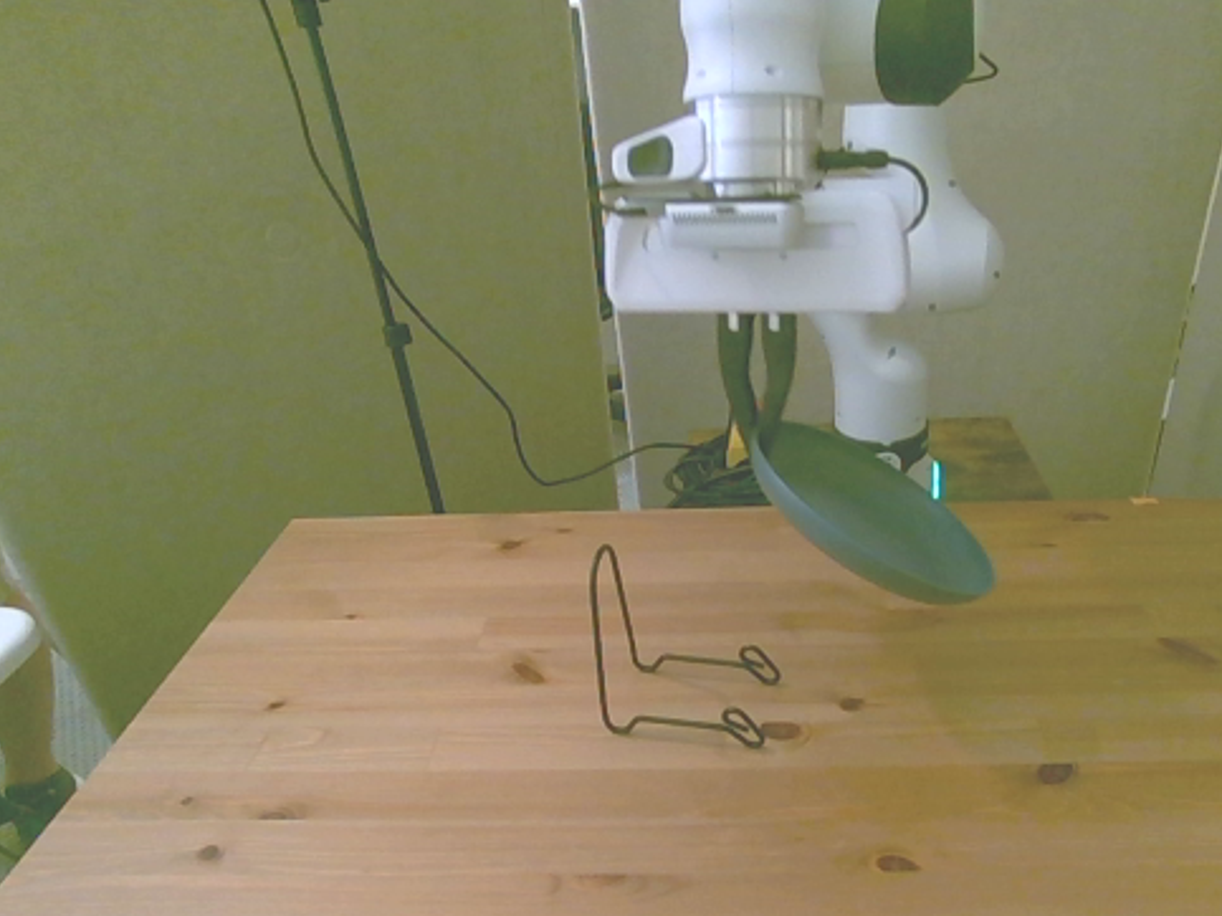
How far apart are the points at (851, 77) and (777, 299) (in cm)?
15.5
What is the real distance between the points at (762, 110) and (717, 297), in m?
0.116
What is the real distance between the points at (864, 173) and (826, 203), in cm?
3.1
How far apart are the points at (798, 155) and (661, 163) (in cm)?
8.5
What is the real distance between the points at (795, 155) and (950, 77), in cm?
13.3
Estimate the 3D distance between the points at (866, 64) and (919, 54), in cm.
3.5
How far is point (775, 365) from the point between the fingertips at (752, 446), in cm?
5.9
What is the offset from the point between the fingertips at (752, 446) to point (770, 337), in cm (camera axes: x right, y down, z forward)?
1.1, -6.6, -4.0
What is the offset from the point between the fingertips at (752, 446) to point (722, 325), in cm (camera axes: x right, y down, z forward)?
-2.1, -7.6, -3.4
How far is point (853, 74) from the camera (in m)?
0.646
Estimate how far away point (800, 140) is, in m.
0.598
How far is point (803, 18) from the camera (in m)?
0.578
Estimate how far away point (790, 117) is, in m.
0.590
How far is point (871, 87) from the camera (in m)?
0.653
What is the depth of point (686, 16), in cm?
58.6
